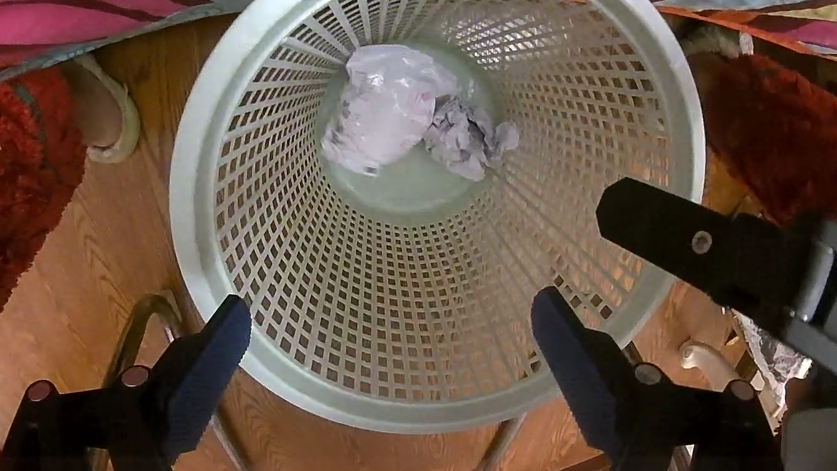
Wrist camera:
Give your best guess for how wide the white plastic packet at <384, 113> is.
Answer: 7.4 cm wide.
